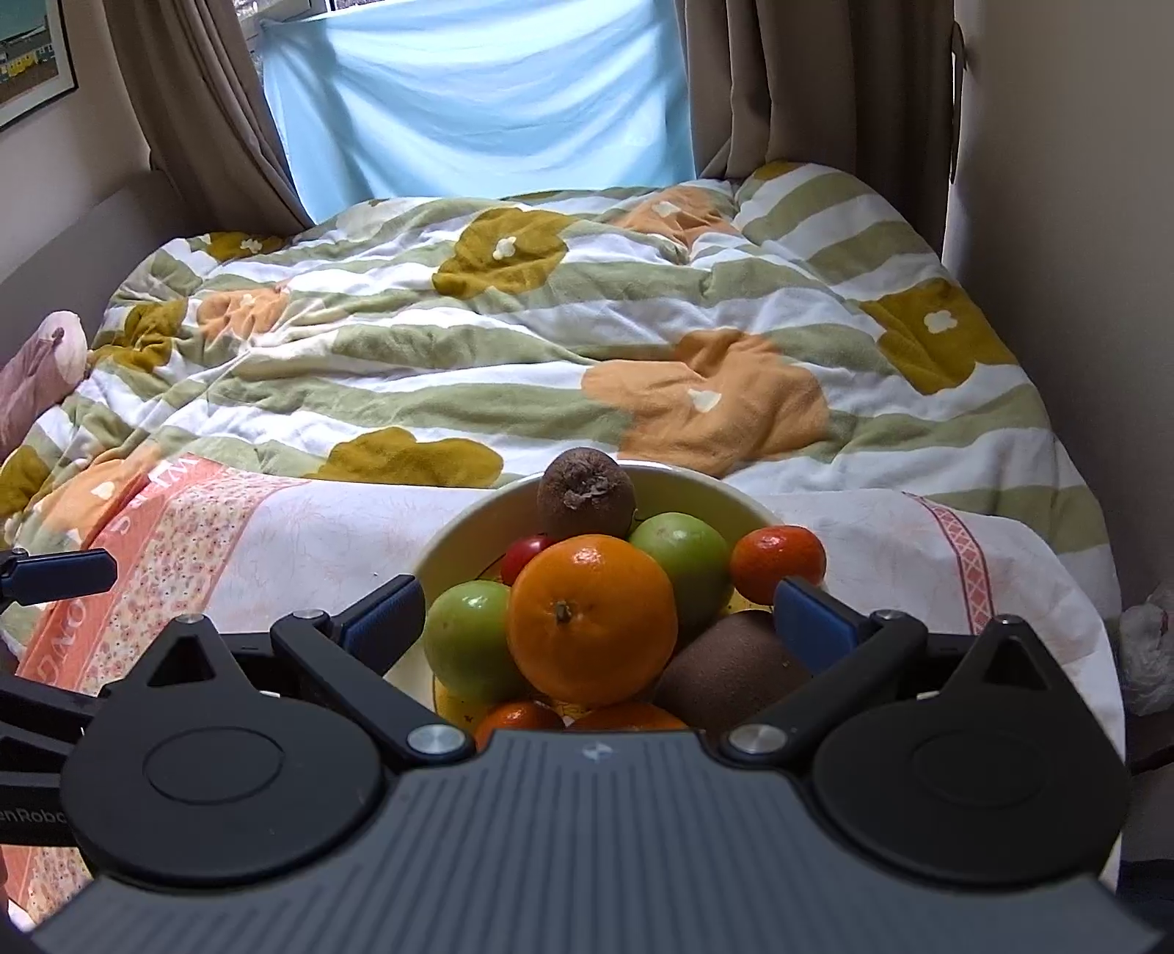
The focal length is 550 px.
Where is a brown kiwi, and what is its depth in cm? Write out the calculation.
Pixel: (585, 494)
Endpoints: (536, 496), (634, 490)
Size in pixels = √((634 - 536)² + (496 - 490)²) = 98 px
True size ≈ 4.4 cm
Depth = focal length · true size / size in pixels = 550 · 4.4 / 98 = 24.7 cm
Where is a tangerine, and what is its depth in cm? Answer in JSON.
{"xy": [778, 563], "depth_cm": 20.2}
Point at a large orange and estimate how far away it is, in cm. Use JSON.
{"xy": [591, 618], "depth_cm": 16.9}
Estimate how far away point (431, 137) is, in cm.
124.0
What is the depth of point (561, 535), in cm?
23.7
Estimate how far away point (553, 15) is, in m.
0.99
